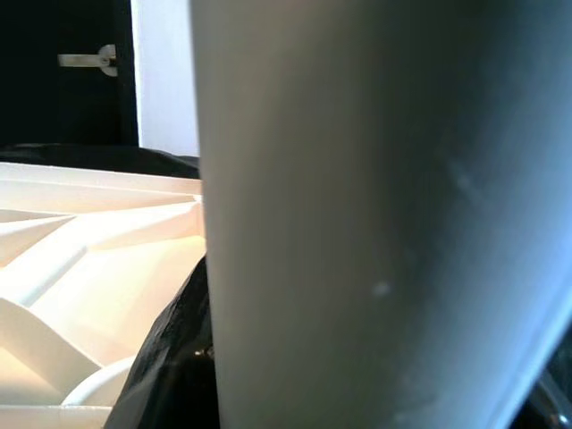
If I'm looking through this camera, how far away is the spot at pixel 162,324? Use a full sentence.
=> The z-distance from the camera to the spot at pixel 162,324 is 3 in.
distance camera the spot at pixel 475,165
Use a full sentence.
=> The spot at pixel 475,165 lies at roughly 2 in from the camera.
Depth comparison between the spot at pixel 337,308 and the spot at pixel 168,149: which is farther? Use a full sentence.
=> In this photo, of the spot at pixel 337,308 and the spot at pixel 168,149, the more distant one is the spot at pixel 168,149.
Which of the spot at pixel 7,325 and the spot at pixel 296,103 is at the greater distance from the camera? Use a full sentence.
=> From the camera's viewpoint, the farther of the spot at pixel 7,325 and the spot at pixel 296,103 is the spot at pixel 7,325.
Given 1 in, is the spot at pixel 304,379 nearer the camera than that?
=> No
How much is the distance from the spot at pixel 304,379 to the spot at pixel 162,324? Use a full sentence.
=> A straight line from the spot at pixel 304,379 to the spot at pixel 162,324 would be 1 in long.
